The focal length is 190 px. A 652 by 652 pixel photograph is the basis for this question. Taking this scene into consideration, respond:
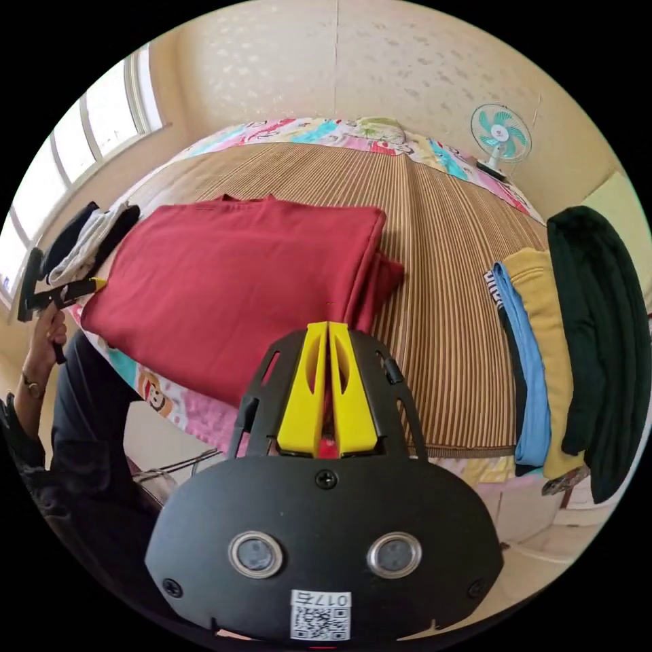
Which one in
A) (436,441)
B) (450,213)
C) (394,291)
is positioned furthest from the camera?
(450,213)

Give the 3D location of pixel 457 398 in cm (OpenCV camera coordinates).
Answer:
(16.7, 8.1, 19.6)

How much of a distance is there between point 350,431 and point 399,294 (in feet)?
0.728

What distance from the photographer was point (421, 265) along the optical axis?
0.272 metres

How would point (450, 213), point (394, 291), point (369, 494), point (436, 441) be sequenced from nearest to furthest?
point (369, 494), point (436, 441), point (394, 291), point (450, 213)

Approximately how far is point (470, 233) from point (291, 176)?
18.78 inches

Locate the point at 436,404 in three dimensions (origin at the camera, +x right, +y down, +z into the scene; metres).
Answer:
(0.135, 0.085, 0.195)

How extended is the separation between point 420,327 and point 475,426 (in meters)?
0.154

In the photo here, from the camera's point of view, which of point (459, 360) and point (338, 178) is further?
point (338, 178)

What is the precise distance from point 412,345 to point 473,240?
1.117ft

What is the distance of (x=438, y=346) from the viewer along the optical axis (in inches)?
8.84

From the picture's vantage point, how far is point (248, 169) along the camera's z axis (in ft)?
1.457

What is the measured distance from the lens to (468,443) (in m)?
0.172

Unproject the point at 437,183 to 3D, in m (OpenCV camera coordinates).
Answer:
(0.369, -0.485, 0.436)

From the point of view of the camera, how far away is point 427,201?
372 millimetres

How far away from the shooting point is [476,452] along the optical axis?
0.166 metres

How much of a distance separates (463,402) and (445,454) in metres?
0.068

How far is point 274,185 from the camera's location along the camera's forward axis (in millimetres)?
384

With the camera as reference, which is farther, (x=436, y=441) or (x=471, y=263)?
(x=471, y=263)

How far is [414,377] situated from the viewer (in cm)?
20.3

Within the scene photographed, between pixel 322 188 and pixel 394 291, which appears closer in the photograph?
pixel 394 291

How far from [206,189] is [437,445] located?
0.774 metres

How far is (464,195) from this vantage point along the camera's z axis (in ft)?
1.382
